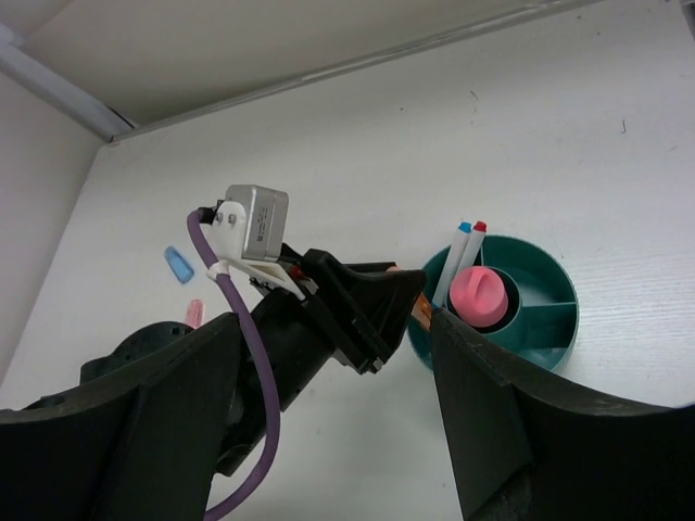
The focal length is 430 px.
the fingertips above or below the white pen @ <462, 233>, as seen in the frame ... below
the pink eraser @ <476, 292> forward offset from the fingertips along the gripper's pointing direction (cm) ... 11.0
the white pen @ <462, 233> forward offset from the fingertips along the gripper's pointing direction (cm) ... 19.9
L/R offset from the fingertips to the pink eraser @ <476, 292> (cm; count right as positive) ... 10.1
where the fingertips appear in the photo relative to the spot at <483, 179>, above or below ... below
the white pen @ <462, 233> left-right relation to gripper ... right
